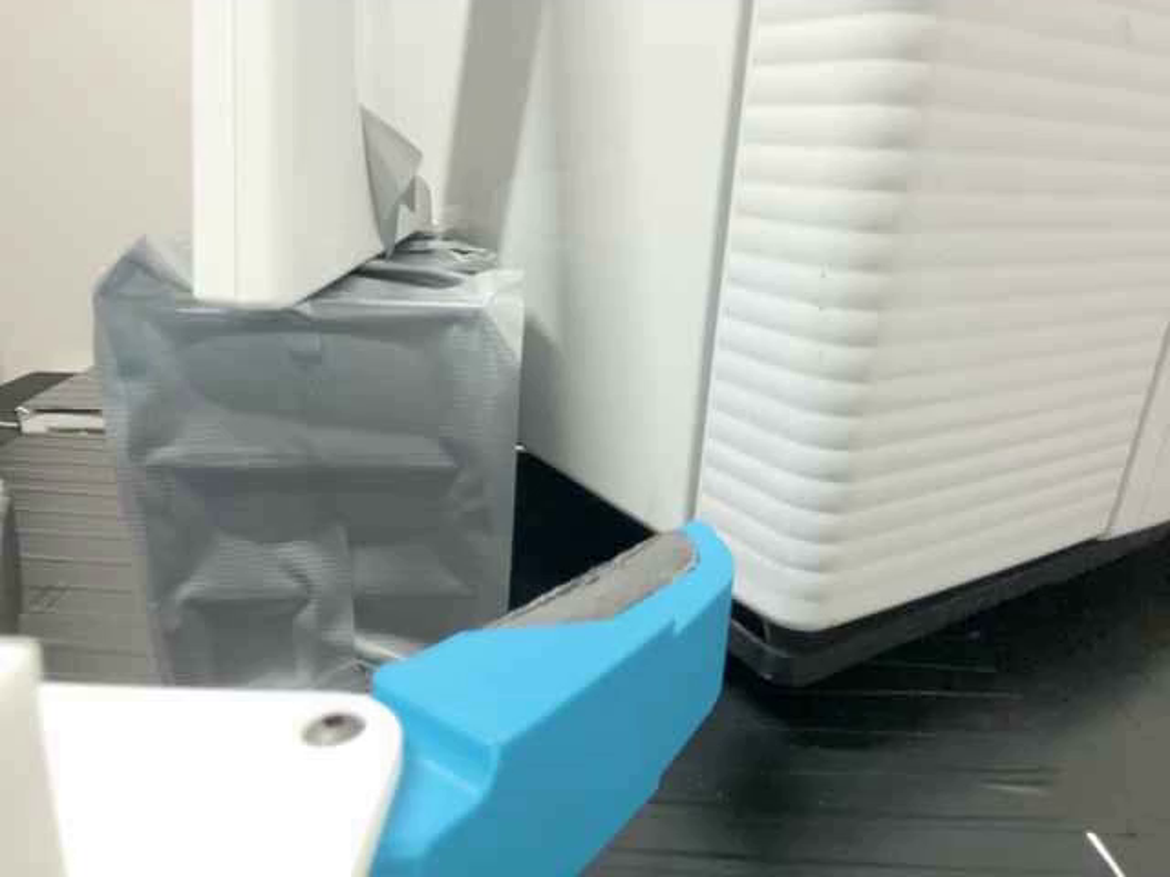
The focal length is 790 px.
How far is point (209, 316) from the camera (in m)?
0.176
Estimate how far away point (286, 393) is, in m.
0.185
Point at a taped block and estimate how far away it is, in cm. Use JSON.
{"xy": [331, 475], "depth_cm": 19.4}
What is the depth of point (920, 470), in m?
0.183
